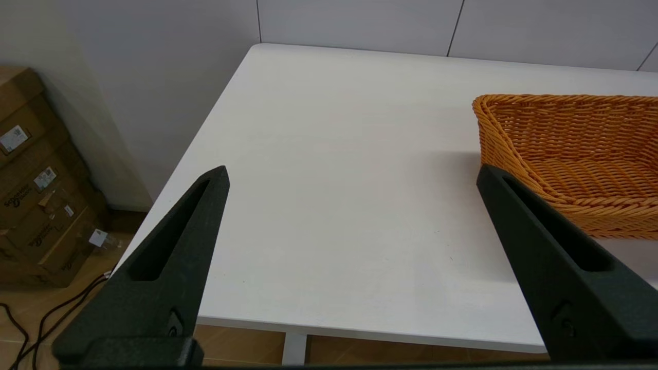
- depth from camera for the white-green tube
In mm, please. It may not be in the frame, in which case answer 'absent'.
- absent
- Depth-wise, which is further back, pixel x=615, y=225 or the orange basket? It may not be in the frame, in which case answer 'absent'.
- the orange basket
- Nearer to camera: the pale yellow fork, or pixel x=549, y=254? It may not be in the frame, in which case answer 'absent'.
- absent
